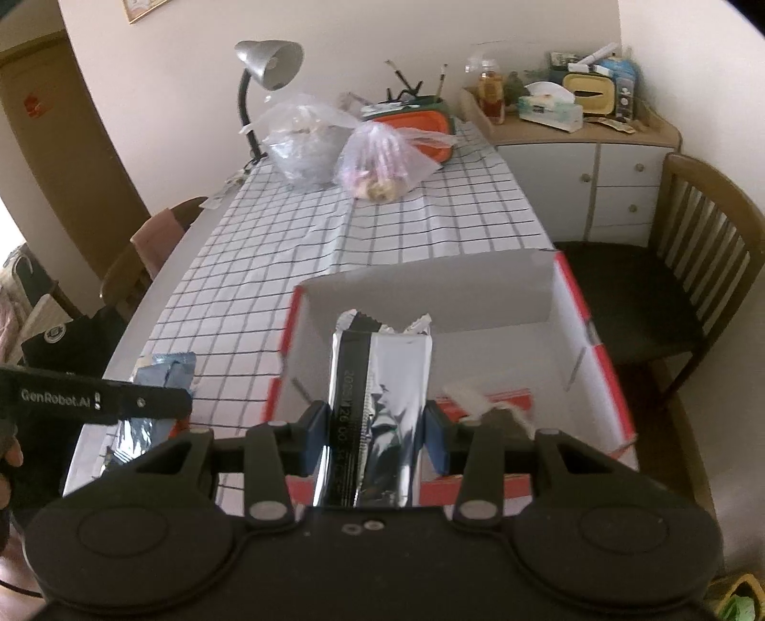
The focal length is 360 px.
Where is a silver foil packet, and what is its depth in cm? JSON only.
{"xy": [378, 380], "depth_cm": 12.3}
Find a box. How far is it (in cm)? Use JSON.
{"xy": [562, 115], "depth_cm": 69.8}
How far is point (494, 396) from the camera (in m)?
0.344
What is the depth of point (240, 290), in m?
0.571
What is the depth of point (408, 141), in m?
0.587
